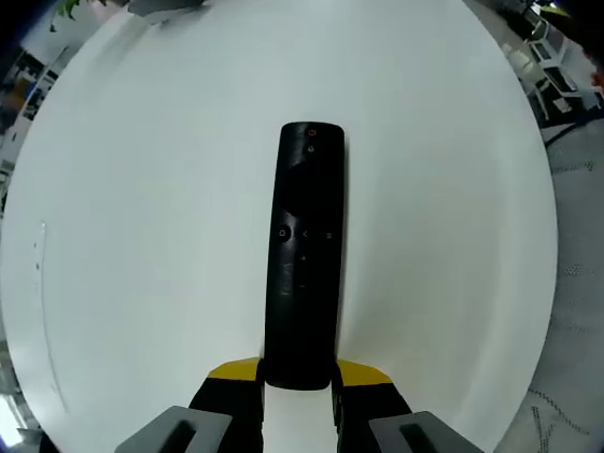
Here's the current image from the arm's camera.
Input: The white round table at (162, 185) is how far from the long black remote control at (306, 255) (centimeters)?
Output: 11.3 cm.
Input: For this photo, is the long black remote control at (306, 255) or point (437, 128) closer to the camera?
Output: The long black remote control at (306, 255).
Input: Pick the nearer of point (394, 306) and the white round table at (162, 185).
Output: Point (394, 306).
